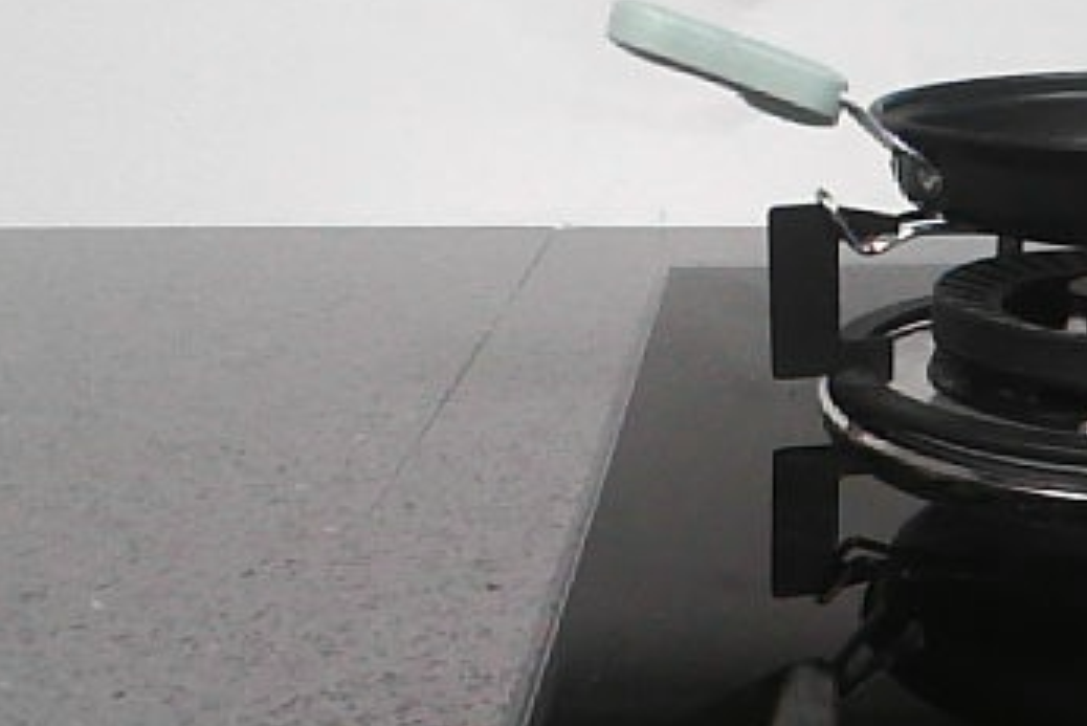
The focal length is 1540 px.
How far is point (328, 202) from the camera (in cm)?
72.1
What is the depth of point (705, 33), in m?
0.39
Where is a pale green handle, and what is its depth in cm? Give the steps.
Location: (783, 80)
Opposite edges: (610, 13), (841, 105)
Size in pixels = √((841 − 610)² + (105 − 13)²) = 249 px
Physical size ≈ 6.3 cm
Distance = focal length × physical size / size in pixels = 1540 × 6.3 / 249 = 39.0 cm
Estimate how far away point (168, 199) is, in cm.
72.0
